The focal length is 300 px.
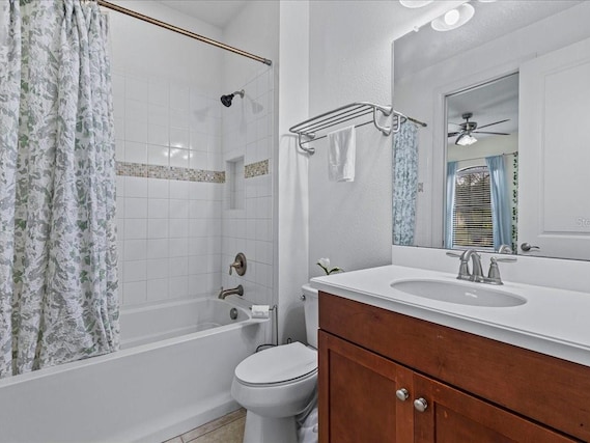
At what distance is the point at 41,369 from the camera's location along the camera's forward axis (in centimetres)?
125

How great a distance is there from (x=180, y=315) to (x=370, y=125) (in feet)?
6.55

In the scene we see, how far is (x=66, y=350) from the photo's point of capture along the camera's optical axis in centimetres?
135

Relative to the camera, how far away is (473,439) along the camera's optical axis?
0.67m

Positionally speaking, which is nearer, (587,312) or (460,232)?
(587,312)

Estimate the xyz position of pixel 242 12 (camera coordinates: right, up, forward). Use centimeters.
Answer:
(-43, 171, 244)

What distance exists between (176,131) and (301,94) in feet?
3.69

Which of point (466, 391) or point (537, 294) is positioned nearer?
point (466, 391)

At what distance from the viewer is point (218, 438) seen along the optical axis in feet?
4.90

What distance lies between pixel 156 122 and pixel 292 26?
1269 mm

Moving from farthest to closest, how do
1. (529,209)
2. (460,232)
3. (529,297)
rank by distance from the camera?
(460,232)
(529,209)
(529,297)

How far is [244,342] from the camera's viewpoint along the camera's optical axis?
1784 mm

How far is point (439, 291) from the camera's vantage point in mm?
1101

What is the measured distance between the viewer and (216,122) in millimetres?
2684

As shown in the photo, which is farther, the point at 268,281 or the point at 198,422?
the point at 268,281

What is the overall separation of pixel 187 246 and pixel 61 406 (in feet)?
4.58

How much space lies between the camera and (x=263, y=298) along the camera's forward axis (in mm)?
2091

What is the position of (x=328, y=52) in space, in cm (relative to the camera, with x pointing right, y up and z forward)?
(21, 107, 188)

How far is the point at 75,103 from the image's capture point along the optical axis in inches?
54.9

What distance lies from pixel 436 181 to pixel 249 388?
3.92ft

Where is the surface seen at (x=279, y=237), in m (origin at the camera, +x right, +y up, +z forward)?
(-0.10, -0.10, 1.91)

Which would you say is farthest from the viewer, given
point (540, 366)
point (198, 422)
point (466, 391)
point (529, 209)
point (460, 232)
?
point (198, 422)

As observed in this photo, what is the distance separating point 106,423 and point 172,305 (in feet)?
3.40
